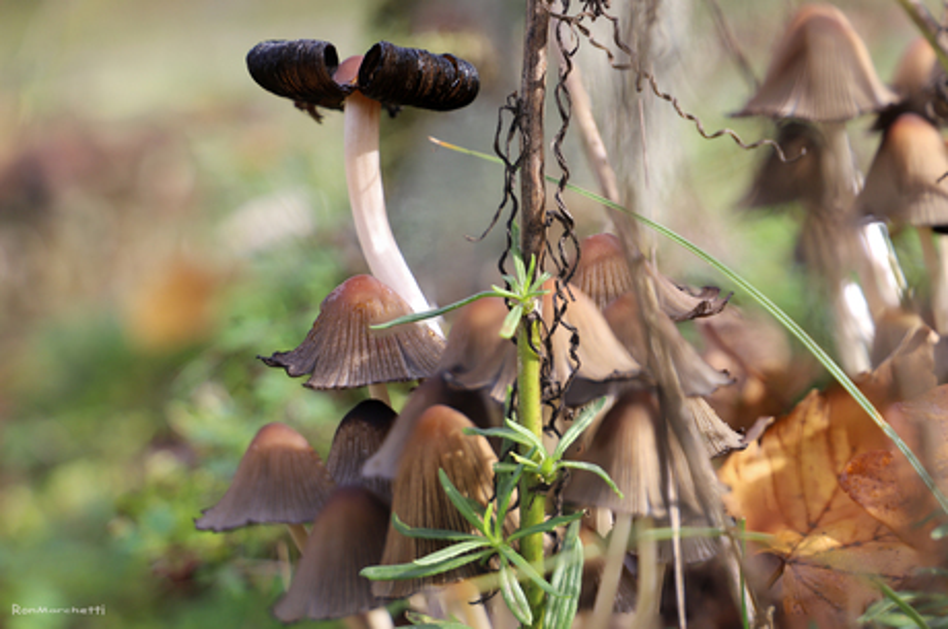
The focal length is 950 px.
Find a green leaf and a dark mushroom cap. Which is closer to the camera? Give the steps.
Green leaf: pixel (419, 570), depth ≈ 11.6 cm
Dark mushroom cap: pixel (374, 75), depth ≈ 14.7 cm
Depths: 11.6 < 14.7
Answer: green leaf
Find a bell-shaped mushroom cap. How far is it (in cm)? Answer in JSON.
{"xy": [431, 495], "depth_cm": 12.5}
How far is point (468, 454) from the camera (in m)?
0.124
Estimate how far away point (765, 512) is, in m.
0.174
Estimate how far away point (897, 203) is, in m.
0.186
